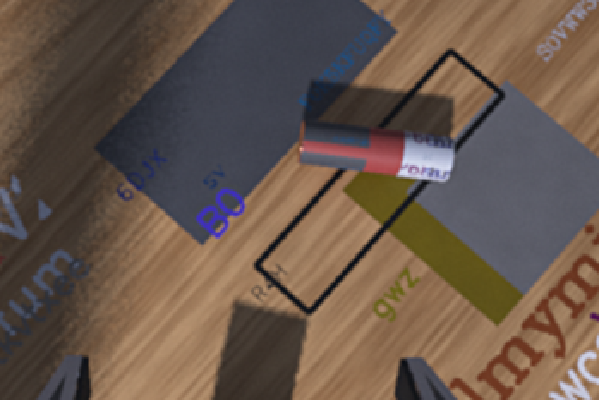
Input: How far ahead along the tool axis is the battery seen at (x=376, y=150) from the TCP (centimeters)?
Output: 21.2 cm
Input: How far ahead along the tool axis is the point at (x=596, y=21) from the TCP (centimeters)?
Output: 27.2 cm
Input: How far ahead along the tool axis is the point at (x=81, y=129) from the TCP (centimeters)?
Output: 23.8 cm
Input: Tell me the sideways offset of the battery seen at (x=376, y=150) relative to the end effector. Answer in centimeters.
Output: 7.2 cm to the right
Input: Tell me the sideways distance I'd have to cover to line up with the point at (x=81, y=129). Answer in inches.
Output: 2.6 in to the left
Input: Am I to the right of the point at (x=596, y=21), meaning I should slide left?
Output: Nope
